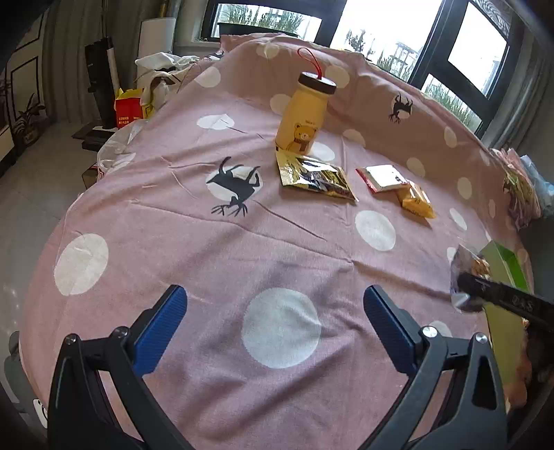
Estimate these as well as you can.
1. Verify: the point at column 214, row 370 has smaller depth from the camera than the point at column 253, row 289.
yes
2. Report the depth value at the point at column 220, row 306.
6.1 inches
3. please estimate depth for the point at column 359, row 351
6.2 inches
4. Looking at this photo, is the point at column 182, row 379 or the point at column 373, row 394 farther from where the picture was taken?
the point at column 373, row 394
